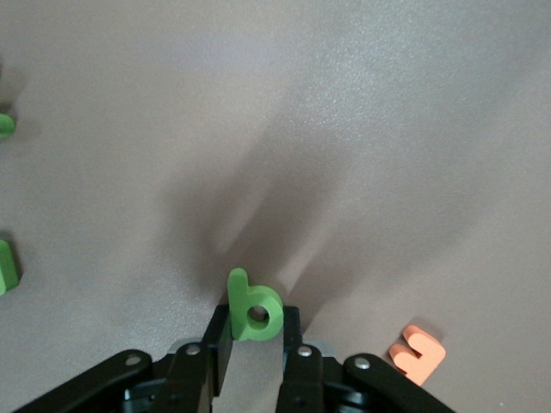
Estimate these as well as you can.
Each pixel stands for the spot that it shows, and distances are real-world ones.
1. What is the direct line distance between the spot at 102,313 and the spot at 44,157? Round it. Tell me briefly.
Best guess: 8 cm.
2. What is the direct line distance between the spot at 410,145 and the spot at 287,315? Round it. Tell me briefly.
Best guess: 9 cm.
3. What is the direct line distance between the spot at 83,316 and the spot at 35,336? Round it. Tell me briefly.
Best guess: 3 cm.
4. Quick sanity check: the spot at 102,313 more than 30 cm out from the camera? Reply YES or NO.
NO
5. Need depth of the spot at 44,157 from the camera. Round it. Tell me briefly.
Estimated at 14 cm.
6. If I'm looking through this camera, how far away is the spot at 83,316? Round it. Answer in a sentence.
The spot at 83,316 sits about 16 cm away.
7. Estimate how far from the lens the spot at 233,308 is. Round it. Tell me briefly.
Maybe 15 cm.
